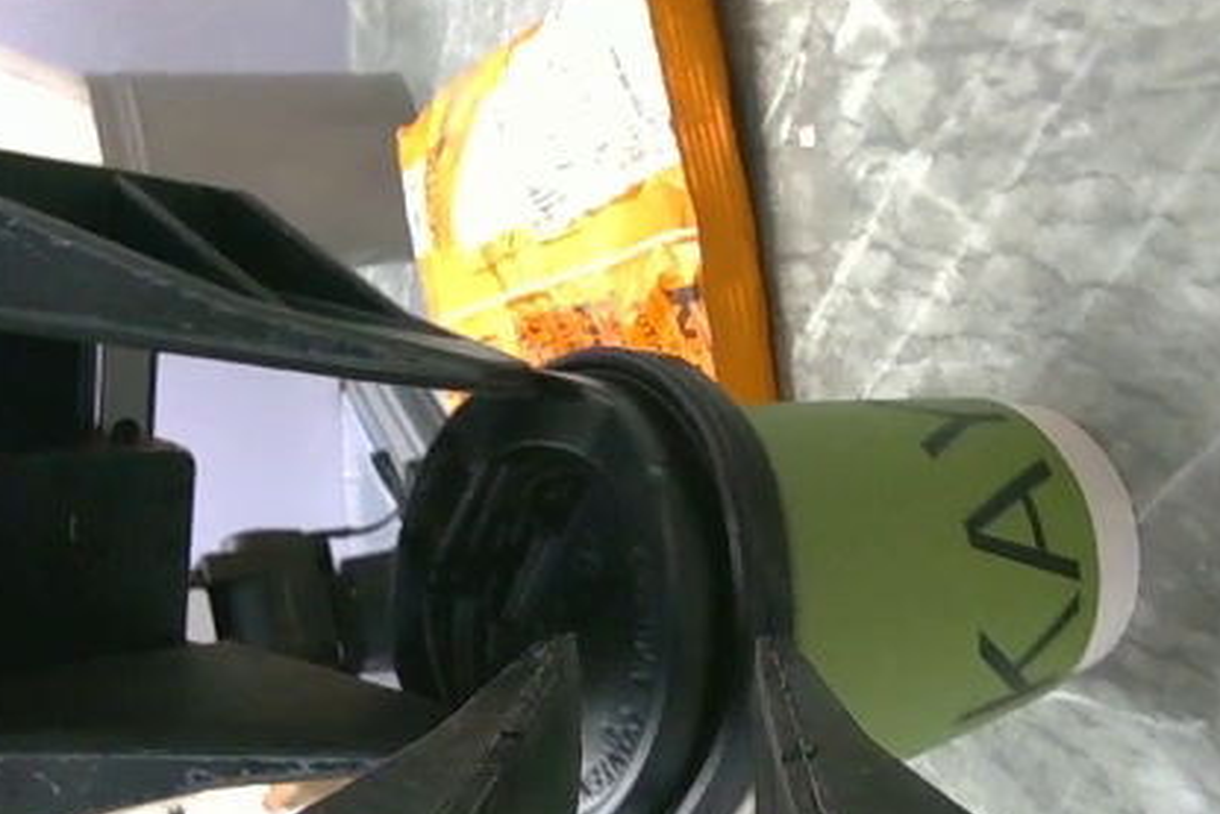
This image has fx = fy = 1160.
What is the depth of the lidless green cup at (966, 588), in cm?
20.9
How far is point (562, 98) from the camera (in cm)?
35.7
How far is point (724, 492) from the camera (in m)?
0.163
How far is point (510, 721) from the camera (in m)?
0.110
